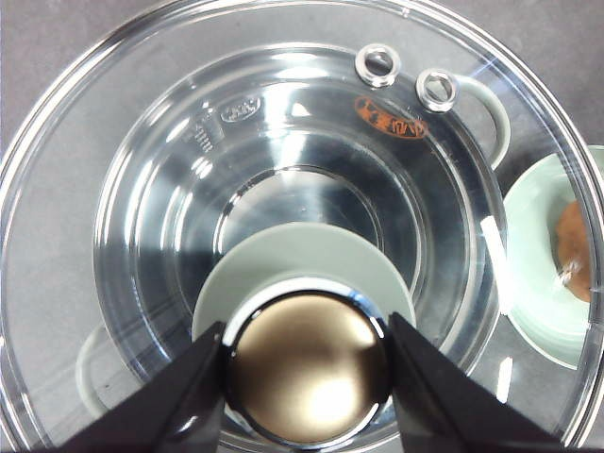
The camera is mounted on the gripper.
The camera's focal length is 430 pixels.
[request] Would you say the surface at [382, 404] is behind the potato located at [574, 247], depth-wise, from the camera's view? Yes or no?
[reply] no
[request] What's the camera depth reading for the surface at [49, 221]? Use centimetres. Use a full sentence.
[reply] The distance from the camera to the surface at [49, 221] is 36.0 centimeters.
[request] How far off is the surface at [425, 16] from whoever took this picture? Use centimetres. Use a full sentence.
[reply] The z-distance from the camera to the surface at [425, 16] is 15.5 centimeters.
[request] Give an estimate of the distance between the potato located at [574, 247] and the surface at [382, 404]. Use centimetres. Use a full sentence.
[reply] A string stretched from the potato located at [574, 247] to the surface at [382, 404] would measure 37.7 centimeters.
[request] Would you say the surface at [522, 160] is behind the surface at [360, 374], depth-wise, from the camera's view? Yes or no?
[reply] yes
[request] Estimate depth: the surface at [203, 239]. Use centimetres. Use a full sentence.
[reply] The surface at [203, 239] lies at roughly 30.2 centimeters from the camera.
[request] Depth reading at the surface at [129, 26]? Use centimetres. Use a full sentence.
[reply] Seen from the camera, the surface at [129, 26] lies at a depth of 14.9 centimeters.
